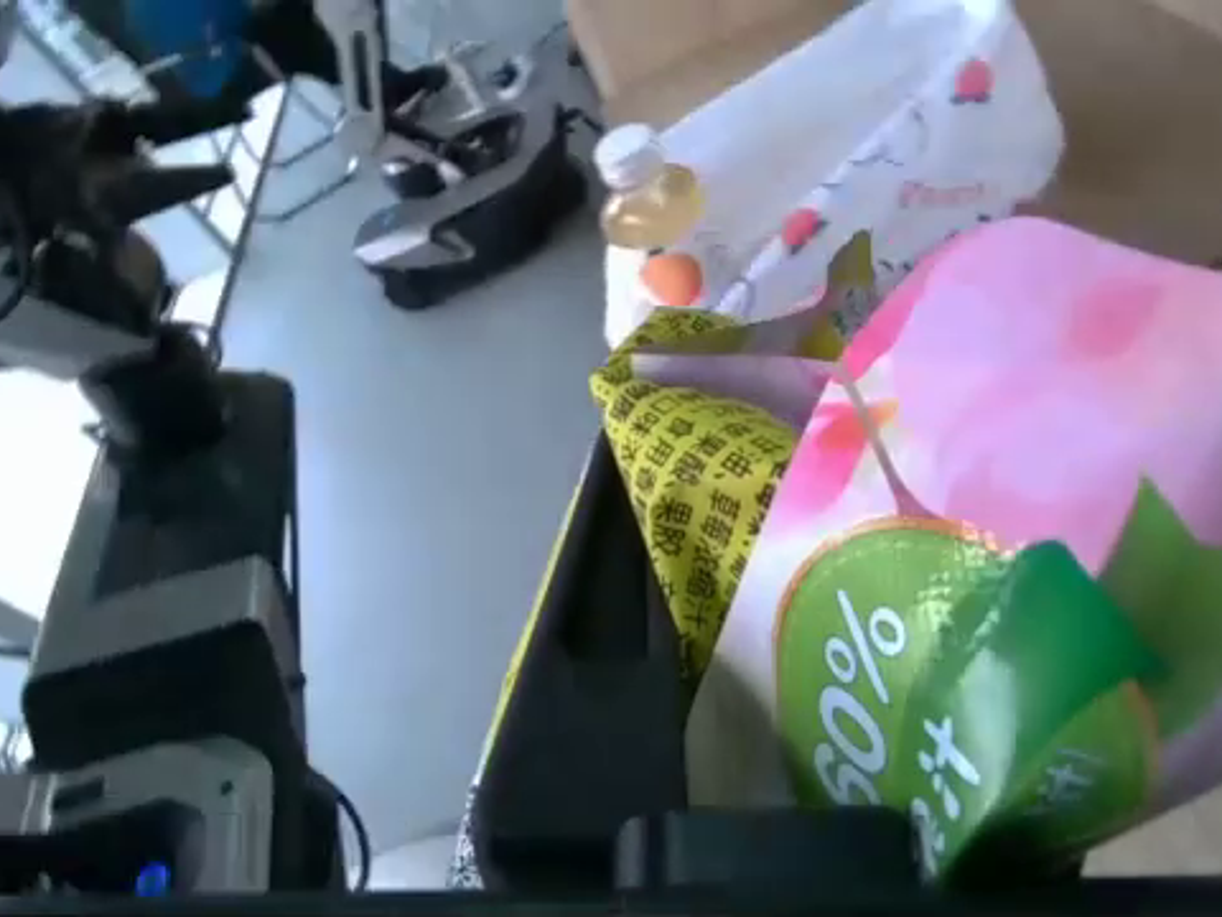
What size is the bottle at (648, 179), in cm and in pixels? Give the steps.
Actual span ≈ 7.2 cm
Edge pixels: (643, 126), (656, 247)
Apparent span = √((656 − 643)² + (247 − 126)²) = 122 px
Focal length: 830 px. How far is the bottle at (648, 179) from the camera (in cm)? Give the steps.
Depth = focal length × actual span ÷ apparent span = 830 × 7.2 ÷ 122 = 49.0 cm
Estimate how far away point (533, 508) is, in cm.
156.8
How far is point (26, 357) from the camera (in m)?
0.496
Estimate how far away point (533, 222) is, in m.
2.057
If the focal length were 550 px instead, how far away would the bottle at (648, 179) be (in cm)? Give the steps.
Depth = focal length × actual span ÷ apparent span = 550 × 7.2 ÷ 122 = 32.5 cm
